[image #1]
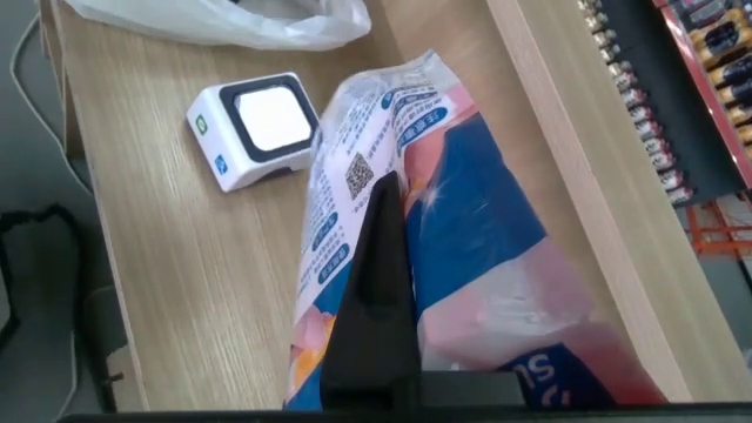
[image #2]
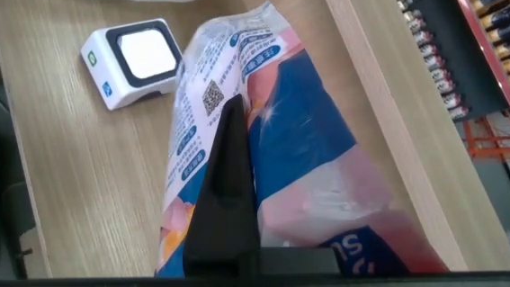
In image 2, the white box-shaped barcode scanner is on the left.
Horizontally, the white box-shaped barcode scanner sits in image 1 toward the left.
